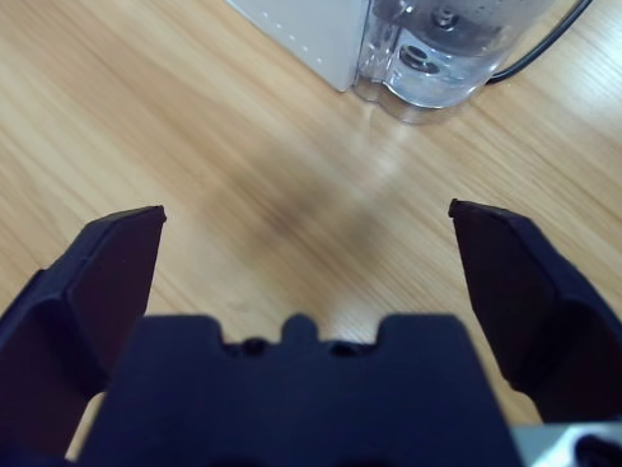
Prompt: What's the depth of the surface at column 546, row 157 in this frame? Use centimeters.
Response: 25.4

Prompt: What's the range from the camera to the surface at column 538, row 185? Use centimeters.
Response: 25.2

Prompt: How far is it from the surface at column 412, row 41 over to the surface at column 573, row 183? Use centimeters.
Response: 15.1

